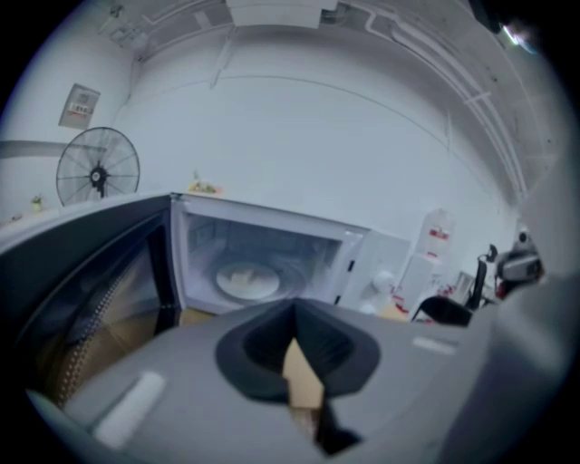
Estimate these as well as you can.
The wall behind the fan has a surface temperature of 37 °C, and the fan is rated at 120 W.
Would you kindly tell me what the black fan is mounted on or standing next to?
Next to the white wall
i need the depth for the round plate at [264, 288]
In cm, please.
~28.4 cm
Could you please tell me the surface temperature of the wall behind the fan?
The wall's surface temperature is 37 °C.
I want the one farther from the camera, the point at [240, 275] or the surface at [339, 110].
the surface at [339, 110]
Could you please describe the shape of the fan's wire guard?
The fan's wire guard is round.
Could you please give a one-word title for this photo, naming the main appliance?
Microwave
